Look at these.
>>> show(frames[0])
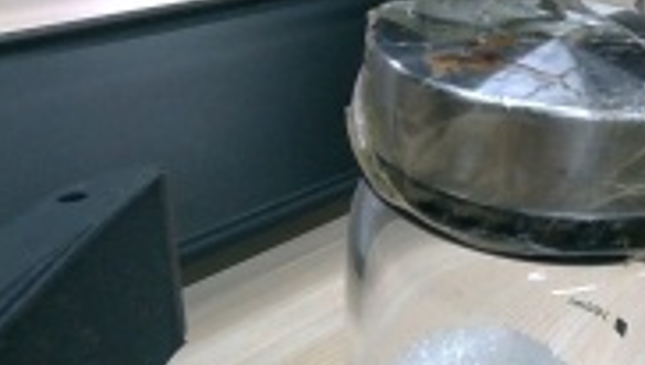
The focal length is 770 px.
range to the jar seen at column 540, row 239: 0.10m.
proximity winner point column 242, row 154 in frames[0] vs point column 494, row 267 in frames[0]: Point column 494, row 267 in frames[0].
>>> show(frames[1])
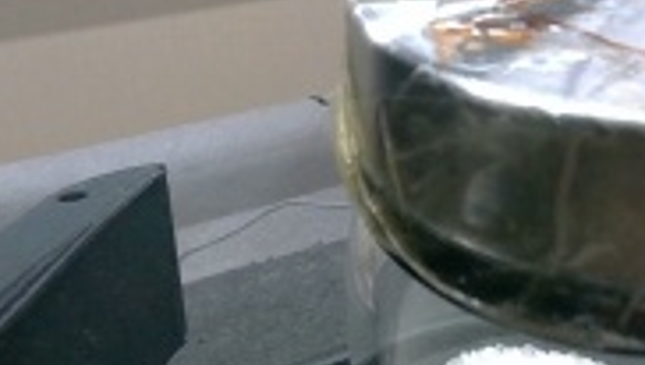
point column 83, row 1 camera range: 1.43m.
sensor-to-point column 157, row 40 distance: 1.51m.
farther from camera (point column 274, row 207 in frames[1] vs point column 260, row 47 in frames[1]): Point column 274, row 207 in frames[1].
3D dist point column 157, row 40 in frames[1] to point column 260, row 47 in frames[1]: 0.19m.
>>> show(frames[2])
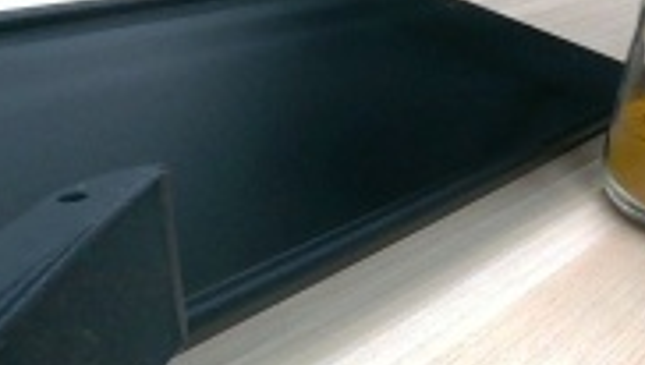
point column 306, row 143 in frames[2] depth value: 0.30m.
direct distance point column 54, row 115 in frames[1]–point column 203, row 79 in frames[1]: 0.27m.
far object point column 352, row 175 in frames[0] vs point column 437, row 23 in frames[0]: Point column 352, row 175 in frames[0].
